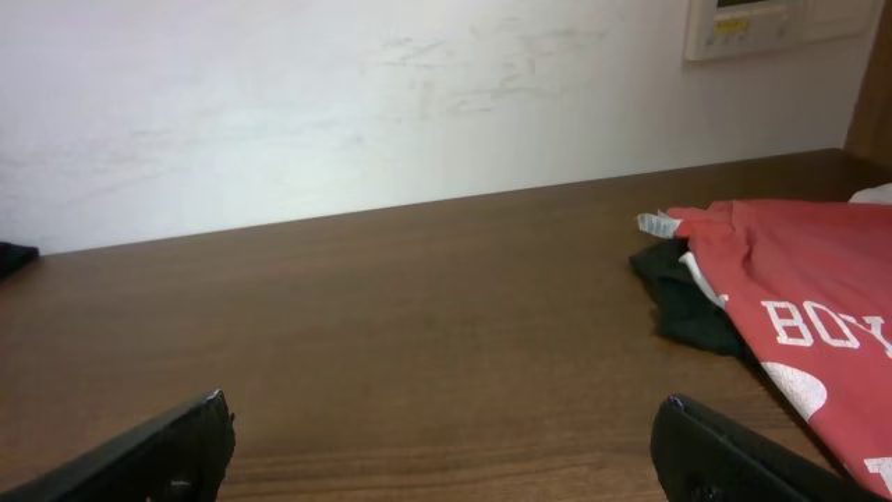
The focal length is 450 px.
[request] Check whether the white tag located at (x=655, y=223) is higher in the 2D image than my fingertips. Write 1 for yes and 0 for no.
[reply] 1
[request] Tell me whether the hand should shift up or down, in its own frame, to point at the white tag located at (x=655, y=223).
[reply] down
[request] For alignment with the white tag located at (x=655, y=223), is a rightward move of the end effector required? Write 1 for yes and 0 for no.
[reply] 1
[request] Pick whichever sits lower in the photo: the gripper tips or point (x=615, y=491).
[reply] point (x=615, y=491)
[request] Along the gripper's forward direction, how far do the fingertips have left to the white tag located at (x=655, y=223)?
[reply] 14 inches
